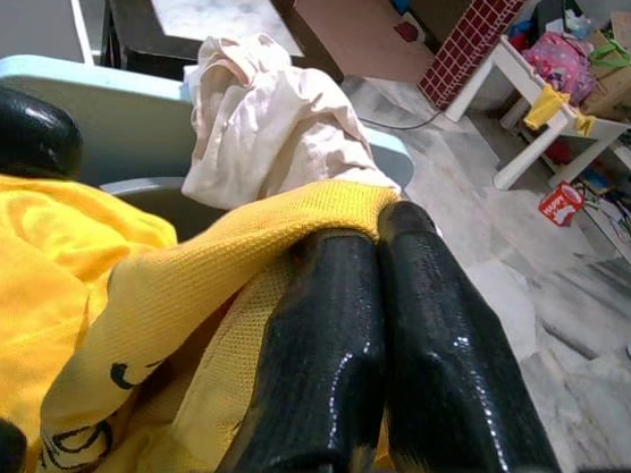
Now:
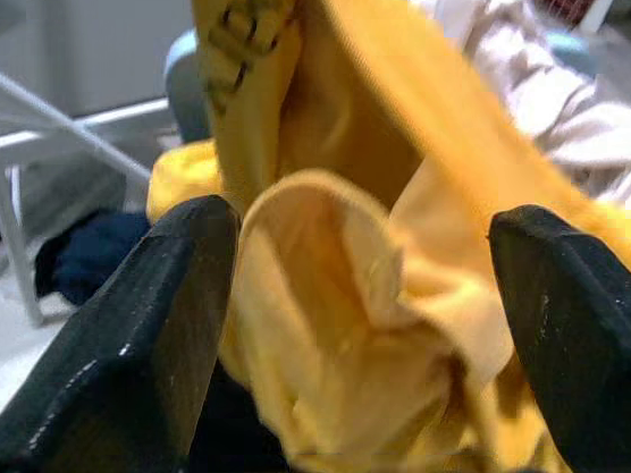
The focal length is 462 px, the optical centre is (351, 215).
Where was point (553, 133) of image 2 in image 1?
hidden
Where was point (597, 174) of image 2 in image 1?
hidden
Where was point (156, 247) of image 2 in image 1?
on the gripper
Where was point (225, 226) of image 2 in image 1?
on the gripper
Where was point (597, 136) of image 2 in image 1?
hidden
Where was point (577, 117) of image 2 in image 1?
hidden
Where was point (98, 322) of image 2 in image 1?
on the gripper
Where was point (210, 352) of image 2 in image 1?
on the gripper
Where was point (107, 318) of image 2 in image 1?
on the gripper
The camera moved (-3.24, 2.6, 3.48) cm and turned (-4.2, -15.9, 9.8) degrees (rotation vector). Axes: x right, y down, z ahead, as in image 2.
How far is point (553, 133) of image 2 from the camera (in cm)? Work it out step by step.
In image 1: hidden, so can't triangulate
Depth by eye ≈ 31.7 cm
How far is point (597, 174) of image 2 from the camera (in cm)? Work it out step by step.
In image 1: hidden, so can't triangulate
Depth by eye ≈ 32.0 cm
